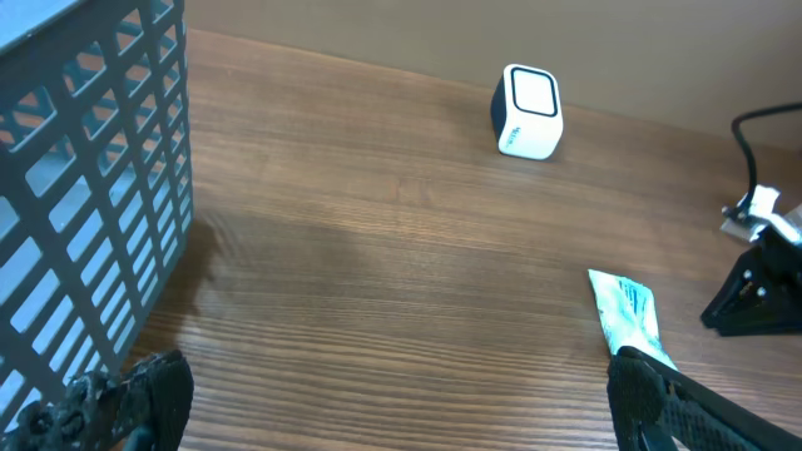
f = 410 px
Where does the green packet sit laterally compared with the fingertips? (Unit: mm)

250mm to the right

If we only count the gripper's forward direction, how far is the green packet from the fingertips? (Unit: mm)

Approximately 305mm

